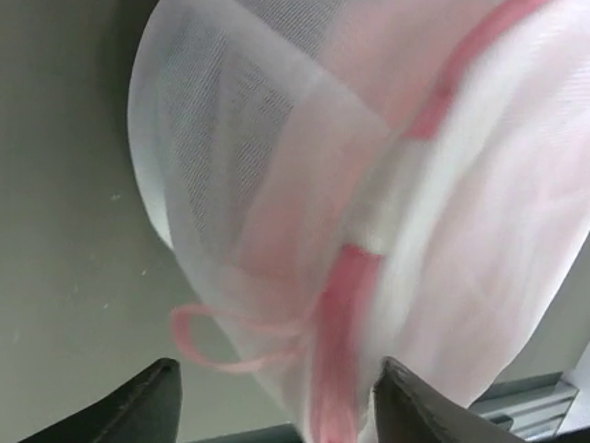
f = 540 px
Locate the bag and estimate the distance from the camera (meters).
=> (374, 175), 0.131 m
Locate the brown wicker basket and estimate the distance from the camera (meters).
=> not in frame
